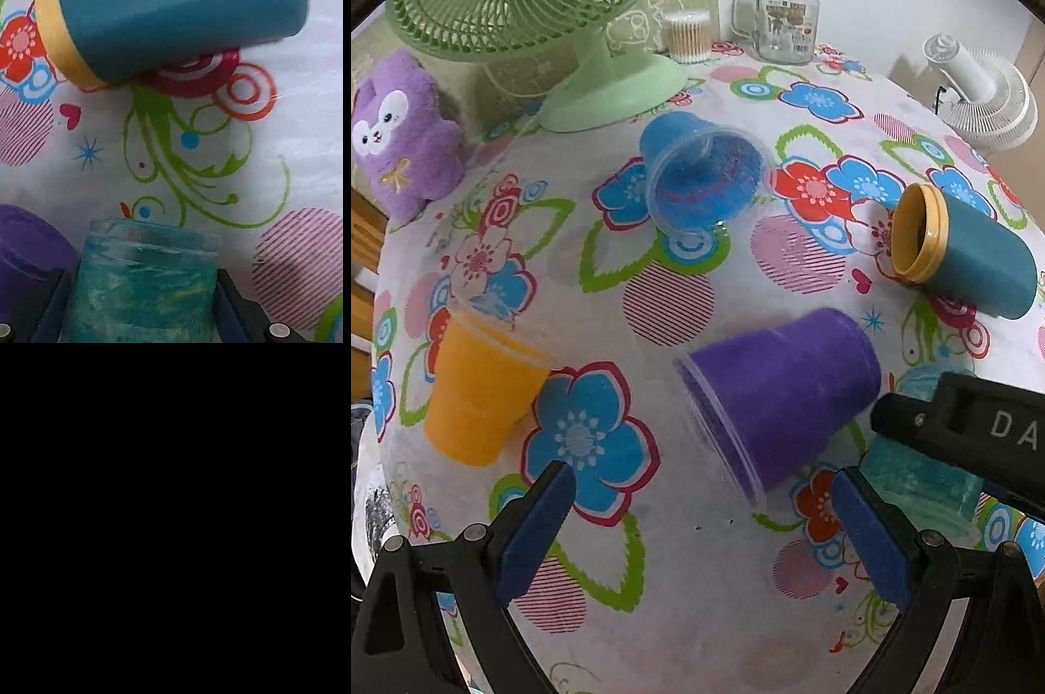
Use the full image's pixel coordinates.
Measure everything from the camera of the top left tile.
**From the camera's point of view, is the flowered tablecloth at <324, 146> more than 25 cm away?**
No.

**From the camera's point of view, is the spot at pixel <185, 261> more than 4 cm away?**
Yes.

**From the camera's point of view, is the spot at pixel <11, 339> more than 10 cm away?**
No.

**From the camera's point of view, is the spot at pixel <297, 222> more than 17 cm away?**
No.

**From the camera's point of view, is the spot at pixel <192, 221> more than 33 cm away?**
No.

